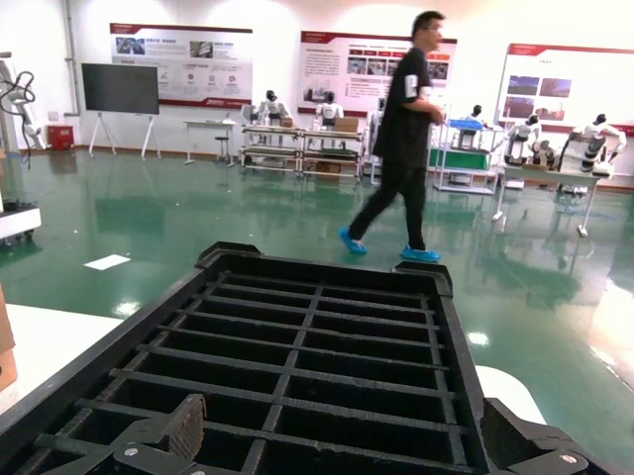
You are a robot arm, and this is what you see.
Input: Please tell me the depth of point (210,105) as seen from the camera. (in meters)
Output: Looks like 7.279 meters.
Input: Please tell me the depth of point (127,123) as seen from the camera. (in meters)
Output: Looks like 7.429 meters.
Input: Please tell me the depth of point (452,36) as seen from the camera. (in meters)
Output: Looks like 6.356 meters.
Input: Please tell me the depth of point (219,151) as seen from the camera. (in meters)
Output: Looks like 7.469 meters.
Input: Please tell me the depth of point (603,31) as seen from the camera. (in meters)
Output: Looks like 6.064 meters.
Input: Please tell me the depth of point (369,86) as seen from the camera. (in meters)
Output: Looks like 6.887 meters.
